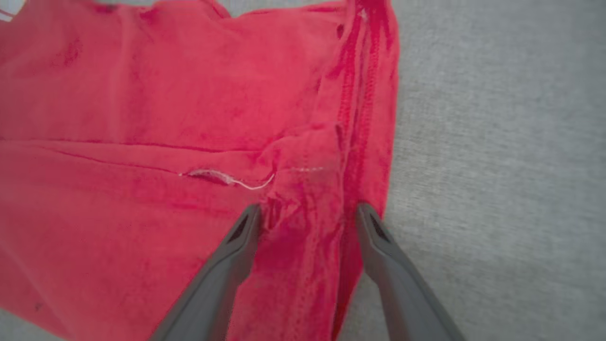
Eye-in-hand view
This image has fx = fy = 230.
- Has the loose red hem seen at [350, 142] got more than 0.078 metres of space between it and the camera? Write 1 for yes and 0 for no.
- 1
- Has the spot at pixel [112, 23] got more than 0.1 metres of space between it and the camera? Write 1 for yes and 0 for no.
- 1
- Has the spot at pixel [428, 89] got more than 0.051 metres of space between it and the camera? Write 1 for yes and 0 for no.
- 1
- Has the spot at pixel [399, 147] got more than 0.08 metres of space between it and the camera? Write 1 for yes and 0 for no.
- 1
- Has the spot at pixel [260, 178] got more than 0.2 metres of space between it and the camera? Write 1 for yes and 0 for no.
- 0
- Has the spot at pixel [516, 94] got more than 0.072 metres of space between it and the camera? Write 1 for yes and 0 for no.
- 1
